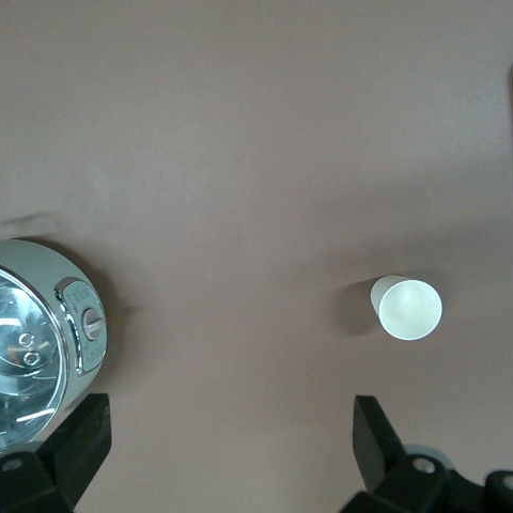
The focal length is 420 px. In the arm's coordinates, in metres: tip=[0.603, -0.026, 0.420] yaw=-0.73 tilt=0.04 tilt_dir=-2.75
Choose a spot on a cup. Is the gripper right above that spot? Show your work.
Cup: at (407, 305)
Going straight down, the gripper lands at: (256, 266)
Gap right in the picture ≈ 0.194 m
Gap up in the picture ≈ -0.045 m
Picture right, in the arm's axes = (cos(yaw), sin(yaw)) = (cos(-0.73), sin(-0.73)) = (0.745, -0.667)
Picture up, in the arm's axes = (-sin(yaw), cos(yaw)) = (0.667, 0.745)
Move = gap right * picture right + gap up * picture up = 0.194 * (0.745, -0.667) + (-0.045) * (0.667, 0.745) = (0.115, -0.163) m
New position = tip + move = (0.603, -0.026) + (0.115, -0.163) = (0.718, -0.189) m
Length of the move = sqrt(0.115^2 + (-0.163)^2) = 0.199 m
Lined up (within 0.02 m)? 0.199 >= 0.02, so no
